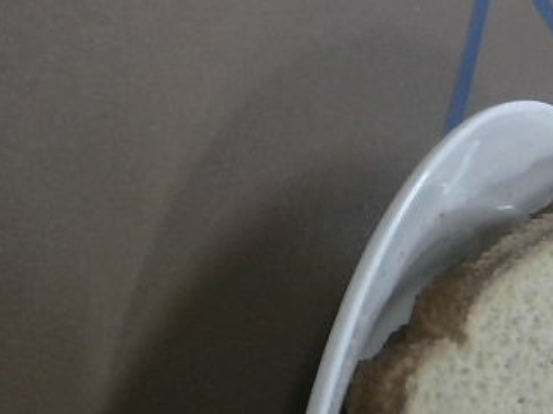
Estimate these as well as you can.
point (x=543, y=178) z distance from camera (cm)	22.7
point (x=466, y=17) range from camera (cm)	26.2
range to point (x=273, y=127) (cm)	18.7
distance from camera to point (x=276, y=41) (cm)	18.6
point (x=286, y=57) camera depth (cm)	19.0
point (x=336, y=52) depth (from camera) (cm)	20.6
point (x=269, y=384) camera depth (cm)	18.9
